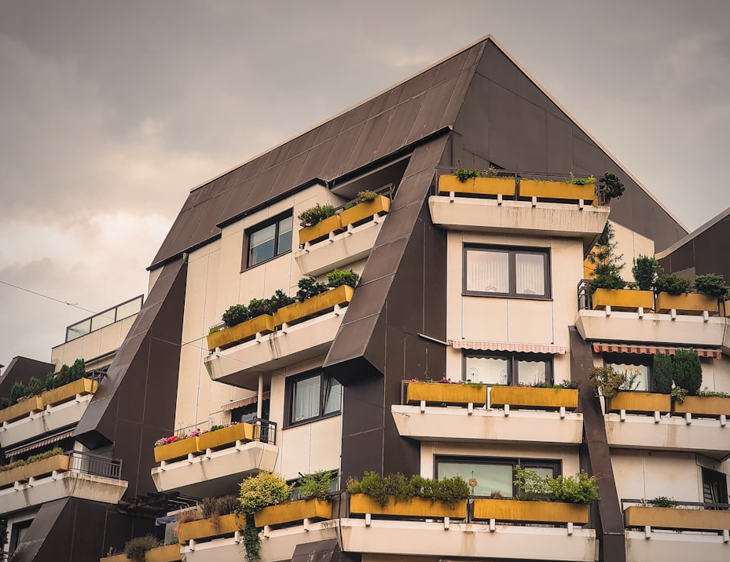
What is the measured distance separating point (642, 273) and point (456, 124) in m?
8.45

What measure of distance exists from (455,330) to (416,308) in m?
1.82

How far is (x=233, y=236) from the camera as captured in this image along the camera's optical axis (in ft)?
147

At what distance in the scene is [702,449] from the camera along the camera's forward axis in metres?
34.4

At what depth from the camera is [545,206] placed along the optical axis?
122ft

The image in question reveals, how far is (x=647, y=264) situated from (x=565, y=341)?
148 inches

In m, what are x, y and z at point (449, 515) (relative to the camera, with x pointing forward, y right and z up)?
(32.16, 2.47, -6.84)

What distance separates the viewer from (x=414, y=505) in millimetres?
32107

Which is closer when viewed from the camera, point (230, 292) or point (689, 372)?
point (689, 372)

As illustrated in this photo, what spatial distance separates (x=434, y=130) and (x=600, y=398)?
11.3 meters

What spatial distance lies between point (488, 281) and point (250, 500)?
35.5 feet

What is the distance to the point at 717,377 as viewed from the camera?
1448 inches

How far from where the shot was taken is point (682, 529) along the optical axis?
32814 millimetres

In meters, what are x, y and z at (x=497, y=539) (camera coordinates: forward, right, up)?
(32.12, 3.84, -7.54)

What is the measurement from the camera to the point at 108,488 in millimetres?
42837

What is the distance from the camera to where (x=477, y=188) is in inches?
1474

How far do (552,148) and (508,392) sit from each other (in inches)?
475

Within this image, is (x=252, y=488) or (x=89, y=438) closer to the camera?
(x=252, y=488)

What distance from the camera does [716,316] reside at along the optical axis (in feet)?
120

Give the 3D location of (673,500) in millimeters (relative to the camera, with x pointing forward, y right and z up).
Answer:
(34379, 9631, -6849)
